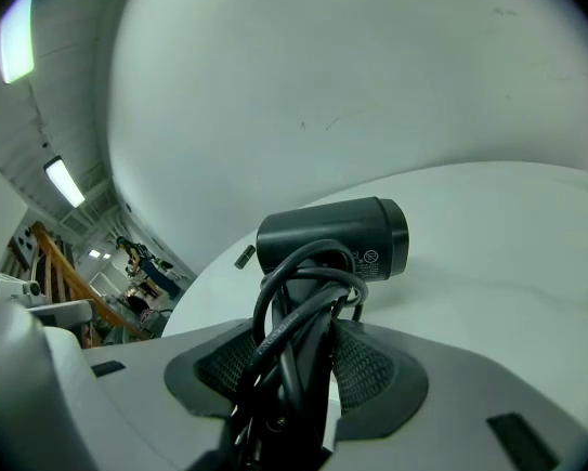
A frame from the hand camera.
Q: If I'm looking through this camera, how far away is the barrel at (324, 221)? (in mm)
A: 117 mm.
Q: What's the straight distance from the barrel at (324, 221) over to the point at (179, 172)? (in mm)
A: 1018 mm.
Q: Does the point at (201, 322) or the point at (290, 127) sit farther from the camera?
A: The point at (290, 127).
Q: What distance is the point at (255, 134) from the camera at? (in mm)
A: 474 mm.
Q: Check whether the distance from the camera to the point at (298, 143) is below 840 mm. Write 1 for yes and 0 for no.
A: 1
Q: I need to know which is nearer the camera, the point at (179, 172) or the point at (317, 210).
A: The point at (317, 210).
